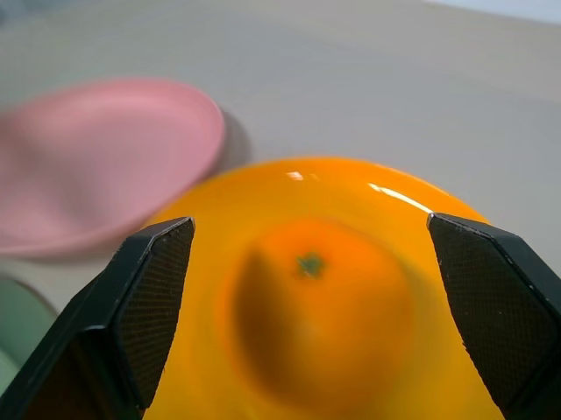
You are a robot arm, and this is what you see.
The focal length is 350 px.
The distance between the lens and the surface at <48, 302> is 0.186 metres.
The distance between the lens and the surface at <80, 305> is 0.061 metres.
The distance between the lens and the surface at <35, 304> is 0.186 metres.
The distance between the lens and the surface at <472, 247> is 0.081 metres.
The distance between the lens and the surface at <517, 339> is 0.065 metres.
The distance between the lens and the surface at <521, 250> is 0.071 metres.
